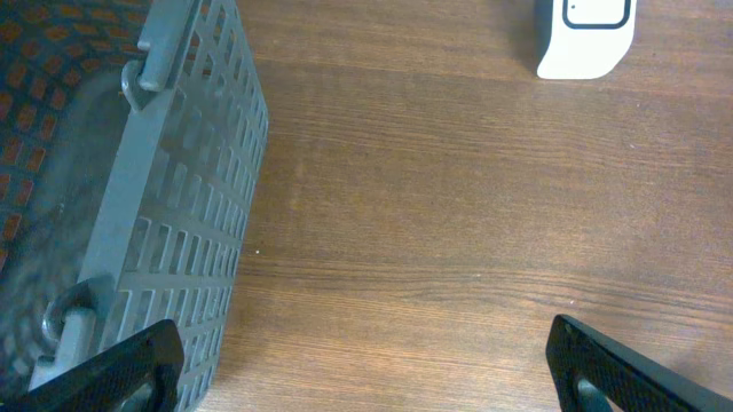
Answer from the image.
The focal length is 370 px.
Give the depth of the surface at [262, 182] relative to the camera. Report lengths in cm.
44.1 centimeters, roughly.
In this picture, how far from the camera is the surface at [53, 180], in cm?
I'd estimate 42.6 centimeters.
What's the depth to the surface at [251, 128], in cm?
The camera is 36.6 centimeters from the surface at [251, 128].
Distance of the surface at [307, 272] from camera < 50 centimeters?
yes
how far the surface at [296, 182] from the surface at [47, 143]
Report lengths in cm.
About 28.9 centimeters apart.
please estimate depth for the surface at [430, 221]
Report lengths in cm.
Around 42.9 centimeters.
